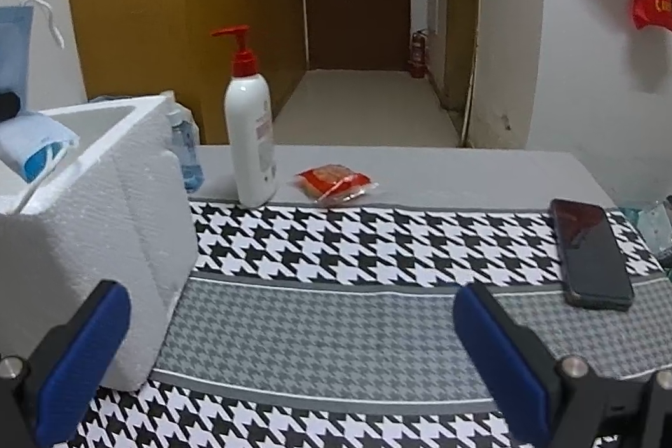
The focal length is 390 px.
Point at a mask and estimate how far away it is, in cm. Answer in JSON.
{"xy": [4, 51], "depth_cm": 20.0}
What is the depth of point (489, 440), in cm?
18.0
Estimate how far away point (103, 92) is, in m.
1.596
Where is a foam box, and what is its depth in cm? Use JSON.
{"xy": [68, 236], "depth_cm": 17.2}
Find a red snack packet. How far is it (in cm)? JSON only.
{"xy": [334, 182], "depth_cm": 43.4}
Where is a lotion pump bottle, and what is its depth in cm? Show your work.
Pixel: (251, 134)
Opposite edges: (224, 119), (271, 111)
Span in the image = √((271 - 224)² + (119 - 111)²) = 48 px
Real span ≈ 5.2 cm
Depth = focal length · real span / span in the image = 390 · 5.2 / 48 = 42.2 cm
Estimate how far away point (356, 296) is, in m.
0.312
